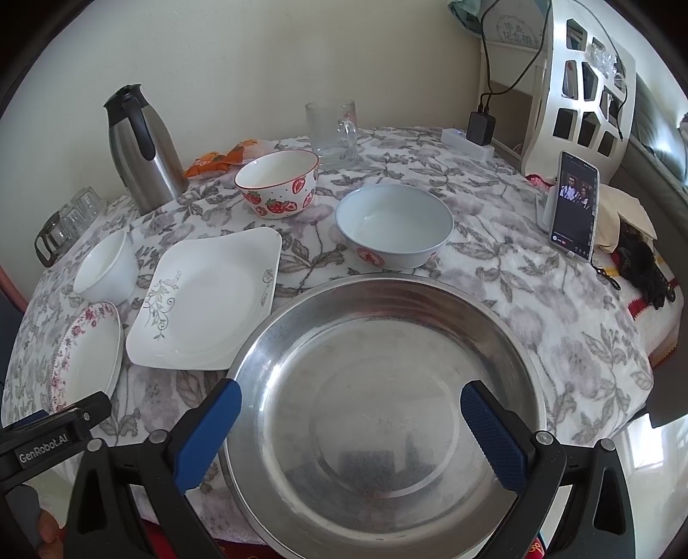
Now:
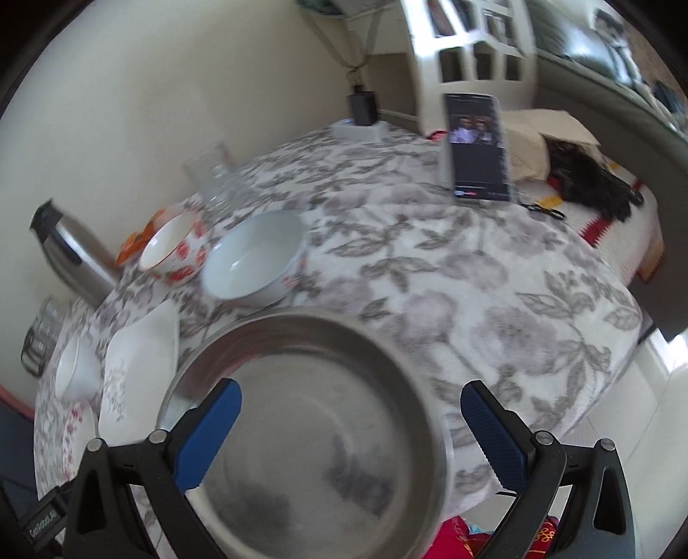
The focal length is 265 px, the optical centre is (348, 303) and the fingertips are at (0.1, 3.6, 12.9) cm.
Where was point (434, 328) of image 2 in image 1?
[529, 338]
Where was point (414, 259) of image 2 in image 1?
[518, 277]
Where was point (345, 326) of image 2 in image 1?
[482, 312]
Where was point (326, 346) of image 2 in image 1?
[450, 326]
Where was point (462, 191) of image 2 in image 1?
[556, 237]
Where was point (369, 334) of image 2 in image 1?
[500, 325]
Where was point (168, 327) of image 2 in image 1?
[262, 254]
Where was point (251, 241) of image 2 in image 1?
[383, 205]
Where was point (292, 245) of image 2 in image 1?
[438, 226]
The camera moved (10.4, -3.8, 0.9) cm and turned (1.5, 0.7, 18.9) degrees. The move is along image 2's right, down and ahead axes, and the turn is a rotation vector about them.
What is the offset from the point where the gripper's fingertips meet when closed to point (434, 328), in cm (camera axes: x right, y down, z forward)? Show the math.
Match in image 1: (529, 338)
Lens distortion: too large to triangulate
Estimated depth ≈ 20.3 cm
Right of the camera ≈ 6.9 cm
Down from the camera ≈ 2.0 cm
From the fingertips = (right, down, depth) - fingertips = (6.9, 2.0, 20.3) - (0.1, 3.6, 12.9) = (6.8, -1.6, 7.4) cm
Between the fingers? no
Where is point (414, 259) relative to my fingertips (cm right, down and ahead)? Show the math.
Match in image 1: (518, 277)
Lens distortion: too large to triangulate
Estimated depth ≈ 24.5 cm
Right of the camera ≈ 6.3 cm
Down from the camera ≈ -4.2 cm
From the fingertips = (right, down, depth) - fingertips = (6.3, -4.2, 24.5) - (0.1, 3.6, 12.9) = (6.2, -7.8, 11.6) cm
Between the fingers? no
